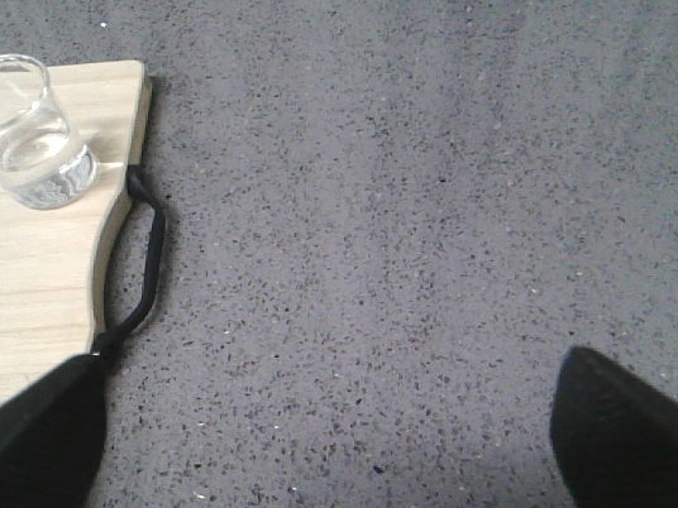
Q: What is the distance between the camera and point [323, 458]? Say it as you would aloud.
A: twenty-five centimetres
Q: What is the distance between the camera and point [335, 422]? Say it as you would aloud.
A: twenty-six centimetres
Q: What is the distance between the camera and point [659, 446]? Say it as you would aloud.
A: nine centimetres
